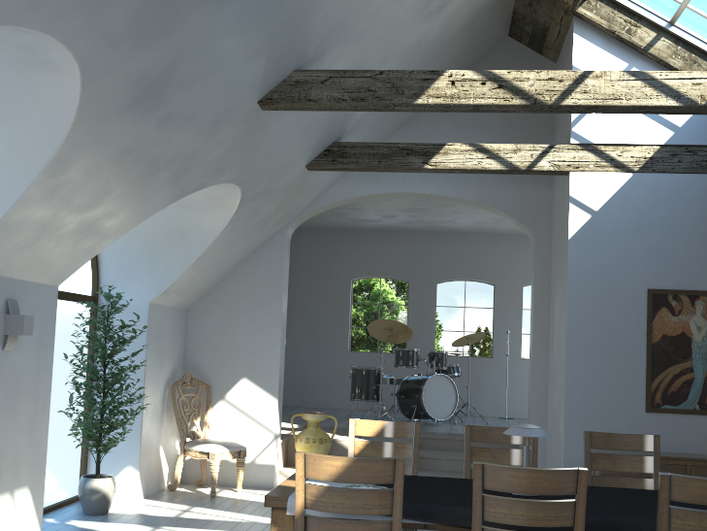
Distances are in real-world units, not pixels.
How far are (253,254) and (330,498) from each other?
569 cm

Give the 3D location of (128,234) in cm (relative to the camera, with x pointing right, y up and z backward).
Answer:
(-205, 28, -783)

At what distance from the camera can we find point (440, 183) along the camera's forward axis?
8.95 metres

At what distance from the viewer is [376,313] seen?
558 inches

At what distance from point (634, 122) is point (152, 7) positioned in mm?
4831

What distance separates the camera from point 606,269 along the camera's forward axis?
7.42 meters

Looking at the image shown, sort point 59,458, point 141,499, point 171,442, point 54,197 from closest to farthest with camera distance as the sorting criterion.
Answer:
point 54,197, point 59,458, point 141,499, point 171,442

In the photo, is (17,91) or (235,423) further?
(235,423)

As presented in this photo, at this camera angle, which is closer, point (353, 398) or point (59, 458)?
point (59, 458)

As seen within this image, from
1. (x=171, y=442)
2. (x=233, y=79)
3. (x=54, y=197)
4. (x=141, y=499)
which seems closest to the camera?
(x=54, y=197)

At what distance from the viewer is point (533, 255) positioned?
29.0 feet

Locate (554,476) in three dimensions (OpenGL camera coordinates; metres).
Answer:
(0.81, -0.85, -3.47)

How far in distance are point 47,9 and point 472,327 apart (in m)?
11.1

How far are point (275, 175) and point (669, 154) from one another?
341 cm

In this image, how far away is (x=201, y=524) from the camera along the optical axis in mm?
6879

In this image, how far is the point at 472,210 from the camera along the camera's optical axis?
11.8 meters

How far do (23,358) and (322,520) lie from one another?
2.89 metres

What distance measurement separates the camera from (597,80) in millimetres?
5631

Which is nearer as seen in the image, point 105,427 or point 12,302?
point 12,302

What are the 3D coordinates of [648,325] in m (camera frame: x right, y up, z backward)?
(2.51, -0.51, -7.32)

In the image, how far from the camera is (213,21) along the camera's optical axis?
4.59 meters

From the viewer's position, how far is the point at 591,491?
4.61 meters

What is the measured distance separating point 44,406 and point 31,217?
159 centimetres
